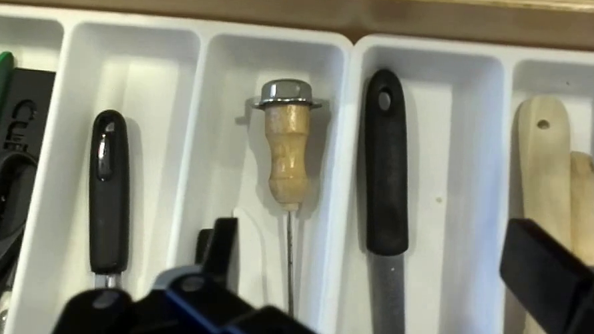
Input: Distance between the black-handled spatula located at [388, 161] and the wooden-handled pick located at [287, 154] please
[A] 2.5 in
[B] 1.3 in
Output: A
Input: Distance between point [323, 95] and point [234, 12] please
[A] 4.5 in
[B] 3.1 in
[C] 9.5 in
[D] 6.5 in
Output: B
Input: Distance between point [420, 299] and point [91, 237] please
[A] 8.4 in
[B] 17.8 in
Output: A
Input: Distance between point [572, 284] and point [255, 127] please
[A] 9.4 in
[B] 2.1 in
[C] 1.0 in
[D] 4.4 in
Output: A
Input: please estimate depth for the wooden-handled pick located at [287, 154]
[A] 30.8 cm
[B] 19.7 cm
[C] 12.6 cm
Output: A
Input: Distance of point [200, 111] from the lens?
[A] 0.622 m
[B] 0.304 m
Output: B
